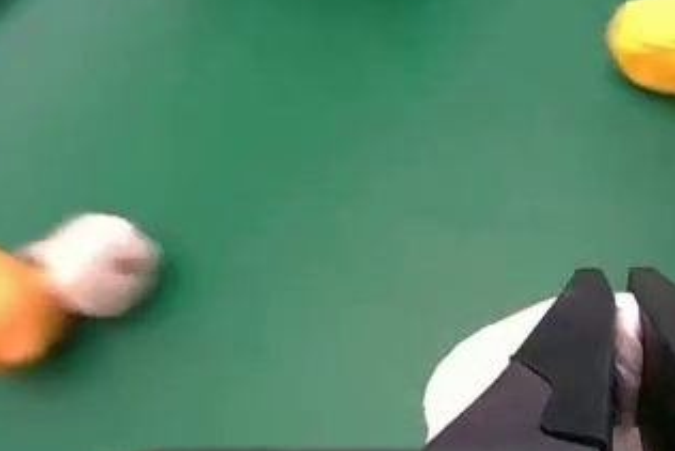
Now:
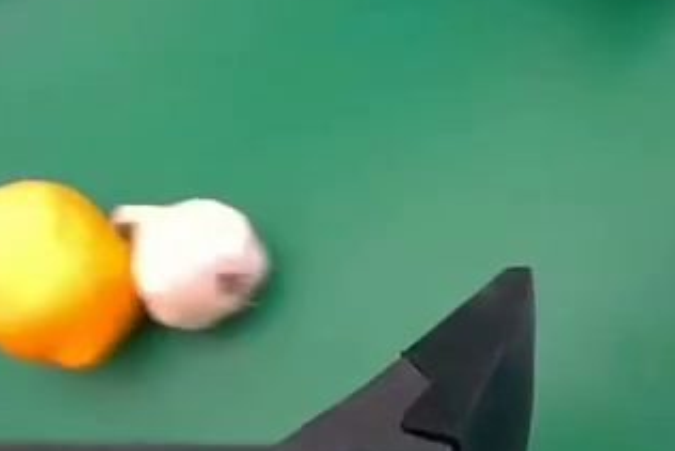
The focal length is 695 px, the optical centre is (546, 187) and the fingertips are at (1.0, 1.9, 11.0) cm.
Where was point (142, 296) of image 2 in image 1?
[58, 296]
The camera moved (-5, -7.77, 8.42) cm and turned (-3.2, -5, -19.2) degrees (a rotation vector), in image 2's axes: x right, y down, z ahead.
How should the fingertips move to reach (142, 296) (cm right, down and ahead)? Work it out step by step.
Same point in image 1: (58, 296)
Lens distortion: small
With the camera's turn undone = (58, 296) rotated by (3.2, 5, 19.2) degrees = (141, 105)
Disparity in y = 105 - 296 = -191 px
Pixels from centre = 105 - 187 = -82 px
Depth = (focal length * move down - pixels from centre * move ahead) / disparity = (695 * (-7.77) - (-82) * 8.42) / (-191) = (-5400.15 - (-690.44)) / (-191) = -4709.71 / (-191) = 24.7 cm
Right of the camera = (x - centre x) * depth / focal length = (142 - 546) * 24.7 / 695 = -14.4 cm
Down from the camera = (y - centre y) * depth / focal length = (296 - 187) * 24.7 / 695 = 3.9 cm
From the fingertips = (right, down, depth) - fingertips = (-14.4, 3.9, 24.7) - (1.0, 1.9, 11.0) = (-15.4, 2.0, 13.7) cm
Is that point where the fingertips would close? no
